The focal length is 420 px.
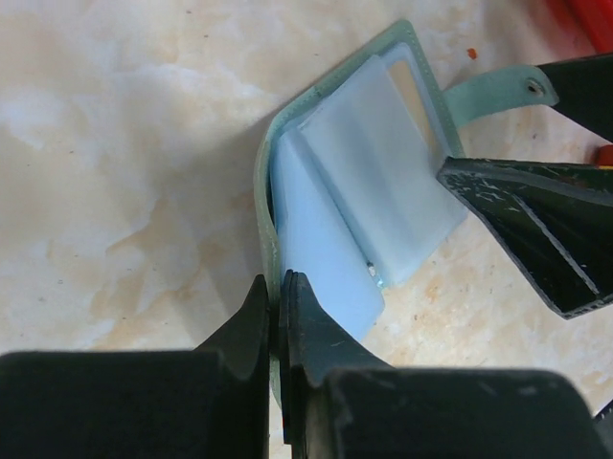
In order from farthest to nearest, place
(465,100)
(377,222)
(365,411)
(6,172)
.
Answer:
1. (465,100)
2. (377,222)
3. (6,172)
4. (365,411)

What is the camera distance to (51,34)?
0.414 ft

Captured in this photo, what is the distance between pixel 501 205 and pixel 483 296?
0.098 m

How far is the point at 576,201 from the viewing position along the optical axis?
151 millimetres

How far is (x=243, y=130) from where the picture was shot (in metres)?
0.163

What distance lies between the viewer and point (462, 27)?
0.679ft

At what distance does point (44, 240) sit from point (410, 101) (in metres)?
0.162

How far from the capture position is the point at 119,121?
141mm

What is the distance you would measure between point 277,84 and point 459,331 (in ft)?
0.593

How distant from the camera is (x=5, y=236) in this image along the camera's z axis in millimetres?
131

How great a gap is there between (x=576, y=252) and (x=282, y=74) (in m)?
0.132

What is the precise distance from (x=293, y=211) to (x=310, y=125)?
38mm

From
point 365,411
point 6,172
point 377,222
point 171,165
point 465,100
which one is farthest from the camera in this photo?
point 465,100

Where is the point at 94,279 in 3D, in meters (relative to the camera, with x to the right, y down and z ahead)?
(-0.078, 0.018, 0.147)

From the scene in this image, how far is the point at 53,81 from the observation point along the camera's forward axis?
0.129 metres

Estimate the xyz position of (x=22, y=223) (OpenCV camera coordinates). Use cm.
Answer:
(-9.5, -0.2, 13.2)

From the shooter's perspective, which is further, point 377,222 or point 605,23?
point 605,23

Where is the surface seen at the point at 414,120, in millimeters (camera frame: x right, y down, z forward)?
(50, -51, 196)

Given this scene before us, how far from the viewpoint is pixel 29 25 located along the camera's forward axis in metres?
0.123

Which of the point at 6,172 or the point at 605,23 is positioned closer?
the point at 6,172

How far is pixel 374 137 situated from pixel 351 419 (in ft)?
0.537

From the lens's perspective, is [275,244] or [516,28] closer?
[275,244]

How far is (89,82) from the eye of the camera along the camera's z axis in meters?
0.134
